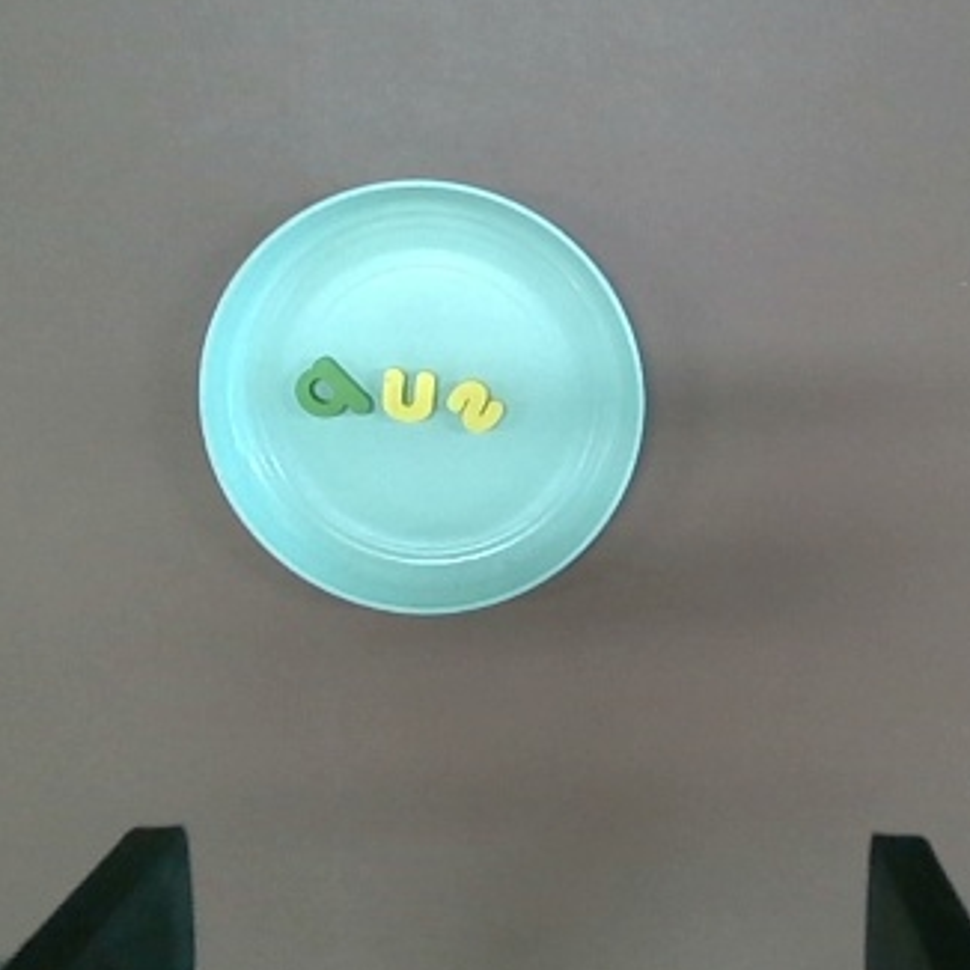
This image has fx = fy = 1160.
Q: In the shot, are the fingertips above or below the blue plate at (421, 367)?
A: In the shot, the fingertips are below the blue plate at (421, 367).
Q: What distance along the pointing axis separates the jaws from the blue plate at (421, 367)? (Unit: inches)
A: 15.0 inches or so.
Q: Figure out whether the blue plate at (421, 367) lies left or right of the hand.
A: Left, that's it.
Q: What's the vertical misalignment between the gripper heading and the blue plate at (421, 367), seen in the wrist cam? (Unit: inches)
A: Offset is 2.1 inches up.
